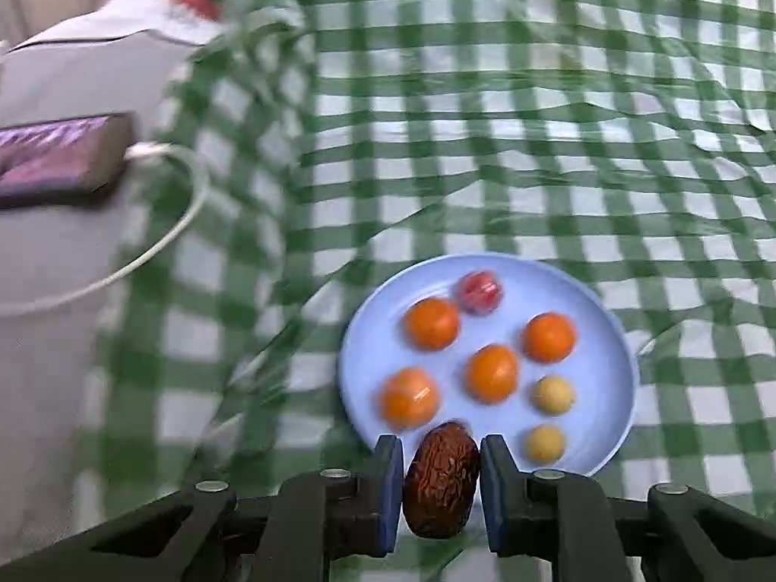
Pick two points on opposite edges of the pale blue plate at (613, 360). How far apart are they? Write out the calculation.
Real span ≈ 20.6 cm
Opposite edges: (340, 343), (637, 374)
Span in pixels = sqrt((637 - 340)^2 + (374 - 343)^2) = 299 px
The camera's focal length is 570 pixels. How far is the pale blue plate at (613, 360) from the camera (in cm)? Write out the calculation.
Depth = focal length * real span / span in pixels = 570 * 20.6 / 299 = 39.3 cm
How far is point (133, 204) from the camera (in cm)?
30.0
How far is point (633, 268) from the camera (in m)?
0.475
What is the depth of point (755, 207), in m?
0.529
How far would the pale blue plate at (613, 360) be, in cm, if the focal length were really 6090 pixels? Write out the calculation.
Depth = focal length * real span / span in pixels = 6090 * 20.6 / 299 = 419.6 cm
